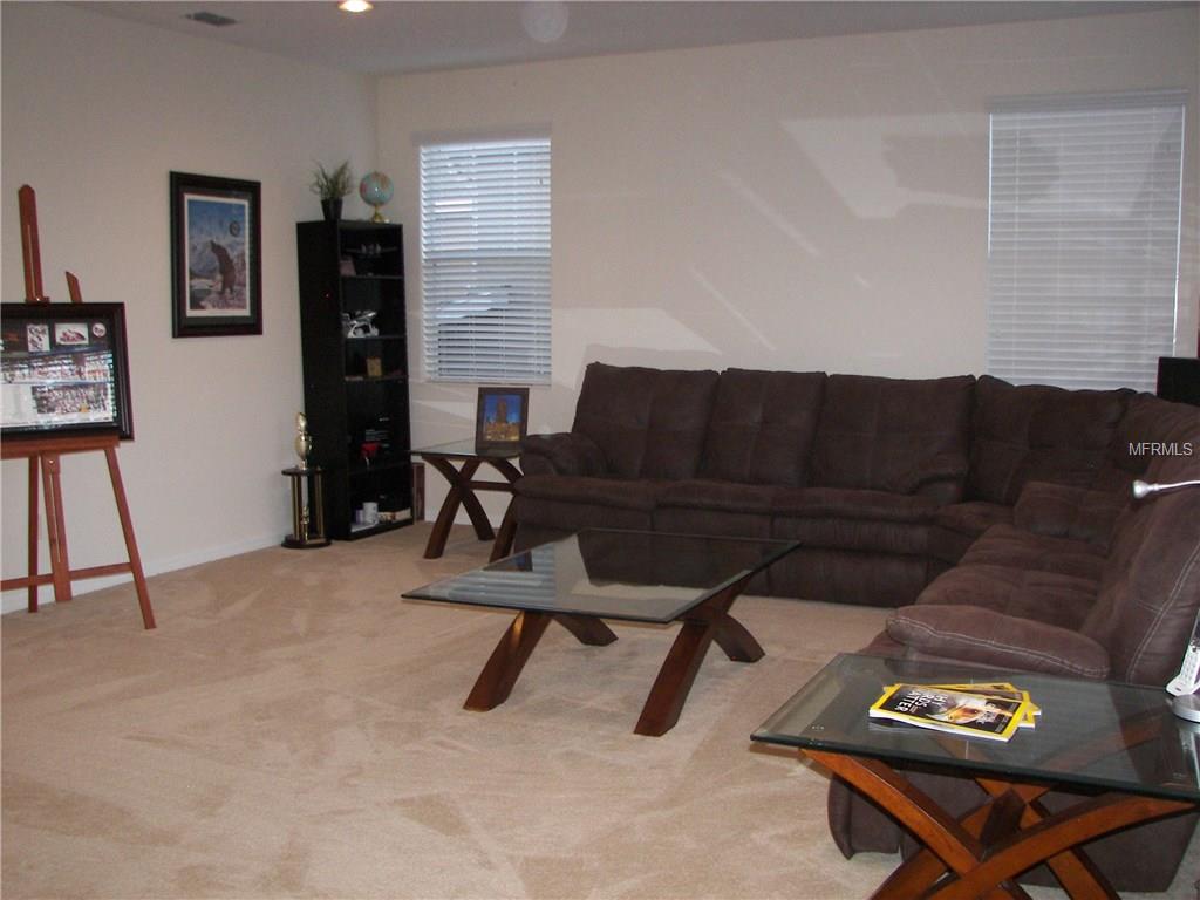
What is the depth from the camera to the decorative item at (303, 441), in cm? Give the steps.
Opposite edges: (302, 412), (302, 471)
Physical size parallel to the image plane ≈ 33.4 cm
Size in pixels = 471 − 412 = 59 px
Focal length ≈ 1250 px
Depth = focal length × physical size ÷ size in pixels = 1250 × 33.4 ÷ 59 = 707.6 cm
